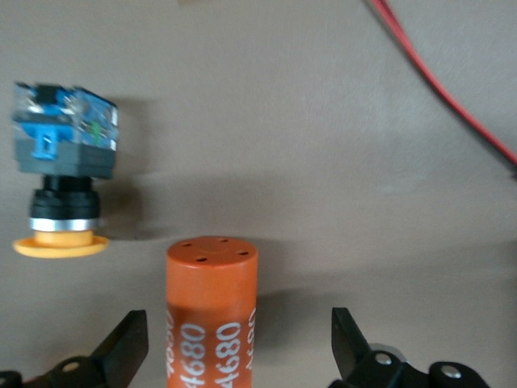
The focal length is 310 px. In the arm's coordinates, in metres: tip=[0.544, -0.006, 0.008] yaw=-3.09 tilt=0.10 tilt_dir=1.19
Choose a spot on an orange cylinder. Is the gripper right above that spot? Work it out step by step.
Orange cylinder: at (211, 270)
Going straight down, the gripper lands at: (241, 315)
Offset right in the picture ≈ -0.009 m
Offset up in the picture ≈ 0.039 m
Picture right, in the arm's axes = (cos(yaw), sin(yaw)) = (cos(-3.09), sin(-3.09)) = (-0.999, -0.052)
Picture up, in the arm's axes = (-sin(yaw), cos(yaw)) = (0.052, -0.999)
Move = offset right · picture right + offset up · picture up = -0.009 · (-0.999, -0.052) + 0.039 · (0.052, -0.999) = (0.011, -0.038) m
Target = tip + move = (0.544, -0.006) + (0.011, -0.038) = (0.555, -0.044) m
Length of the move = √(0.011² + (-0.038)²) = 0.040 m
Lined up (within 0.02 m)? 0.040 ≥ 0.02, so no
